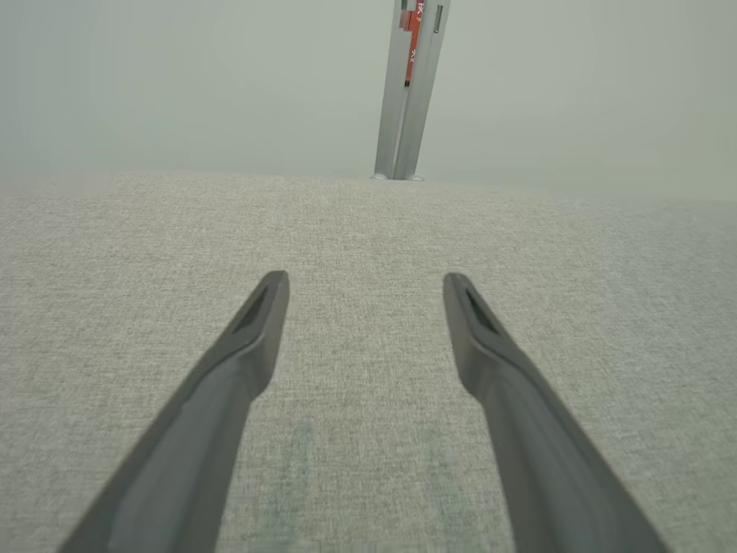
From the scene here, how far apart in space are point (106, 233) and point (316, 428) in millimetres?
187

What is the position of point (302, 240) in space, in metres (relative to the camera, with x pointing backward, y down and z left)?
(-0.237, -0.024, 0.041)

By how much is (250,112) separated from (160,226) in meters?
0.40

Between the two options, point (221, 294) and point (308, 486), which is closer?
point (308, 486)

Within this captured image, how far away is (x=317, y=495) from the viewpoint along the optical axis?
0.13m

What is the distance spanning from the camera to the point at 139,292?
187 millimetres

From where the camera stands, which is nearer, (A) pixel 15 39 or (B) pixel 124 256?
(B) pixel 124 256

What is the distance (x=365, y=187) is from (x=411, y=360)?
18.8 cm

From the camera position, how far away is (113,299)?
18.1cm

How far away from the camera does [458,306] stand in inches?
3.66

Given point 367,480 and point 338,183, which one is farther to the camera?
point 338,183

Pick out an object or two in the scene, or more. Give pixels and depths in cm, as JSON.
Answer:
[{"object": "metal post", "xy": [408, 92], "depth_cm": 58.9}]

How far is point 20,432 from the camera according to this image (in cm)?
12.8

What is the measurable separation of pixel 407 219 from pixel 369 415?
0.531 feet

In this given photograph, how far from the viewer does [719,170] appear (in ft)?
2.50

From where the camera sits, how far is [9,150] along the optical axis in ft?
1.77

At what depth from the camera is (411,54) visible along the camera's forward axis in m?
0.56

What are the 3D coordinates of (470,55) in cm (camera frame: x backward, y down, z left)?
(-56.2, -34.0, -15.9)
